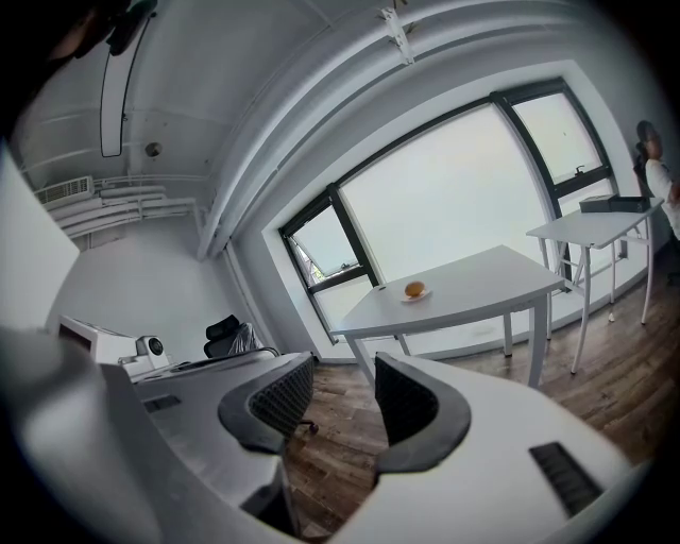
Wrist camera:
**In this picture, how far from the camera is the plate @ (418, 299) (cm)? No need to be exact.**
63

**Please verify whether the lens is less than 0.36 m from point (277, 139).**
no

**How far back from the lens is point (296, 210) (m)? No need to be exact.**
1.67

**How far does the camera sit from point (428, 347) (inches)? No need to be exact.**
47

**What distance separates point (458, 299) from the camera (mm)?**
477

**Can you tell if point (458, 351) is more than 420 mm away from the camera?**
yes

